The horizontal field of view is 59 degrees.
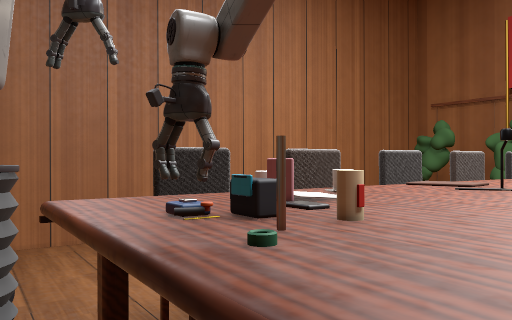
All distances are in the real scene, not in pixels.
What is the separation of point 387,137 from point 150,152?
13.647 feet

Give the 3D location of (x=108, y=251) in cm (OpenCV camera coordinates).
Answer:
(-25.4, 15.8, 77.8)

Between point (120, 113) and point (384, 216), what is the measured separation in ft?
15.061

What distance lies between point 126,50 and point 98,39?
0.326 meters

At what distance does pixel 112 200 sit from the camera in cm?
152.1

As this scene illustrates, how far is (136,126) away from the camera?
5.302 metres

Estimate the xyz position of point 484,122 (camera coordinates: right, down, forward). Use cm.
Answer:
(356.4, -58.5, 703.5)

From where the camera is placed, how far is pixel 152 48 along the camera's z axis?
5.411 metres

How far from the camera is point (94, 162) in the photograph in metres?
5.043

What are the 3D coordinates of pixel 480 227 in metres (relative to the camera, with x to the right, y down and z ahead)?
(0.439, 0.132, 0.883)

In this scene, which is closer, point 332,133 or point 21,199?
point 21,199

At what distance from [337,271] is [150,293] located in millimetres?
2807

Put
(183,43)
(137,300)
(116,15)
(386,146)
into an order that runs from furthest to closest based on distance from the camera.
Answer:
1. (386,146)
2. (116,15)
3. (137,300)
4. (183,43)

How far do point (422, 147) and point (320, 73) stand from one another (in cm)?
190.9

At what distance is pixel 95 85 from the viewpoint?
5051 mm

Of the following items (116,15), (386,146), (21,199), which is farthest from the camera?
(386,146)

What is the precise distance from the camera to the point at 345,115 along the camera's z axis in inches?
280.16

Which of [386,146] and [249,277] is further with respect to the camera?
[386,146]

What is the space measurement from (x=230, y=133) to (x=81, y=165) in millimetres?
1928

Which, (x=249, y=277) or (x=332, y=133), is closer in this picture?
(x=249, y=277)

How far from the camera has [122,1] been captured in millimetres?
5218

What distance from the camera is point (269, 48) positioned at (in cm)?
633.3

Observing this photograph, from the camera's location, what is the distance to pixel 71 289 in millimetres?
3210
